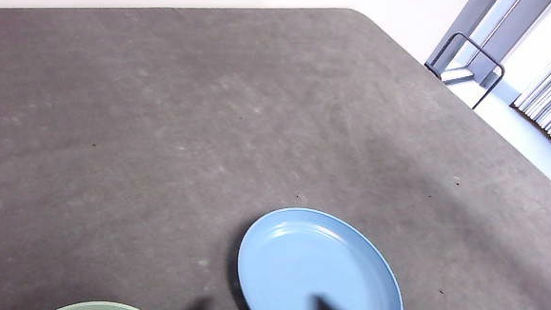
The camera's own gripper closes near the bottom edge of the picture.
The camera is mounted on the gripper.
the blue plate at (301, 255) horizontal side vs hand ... right
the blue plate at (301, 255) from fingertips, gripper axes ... right by 0.045 m, down by 0.171 m and forward by 0.364 m
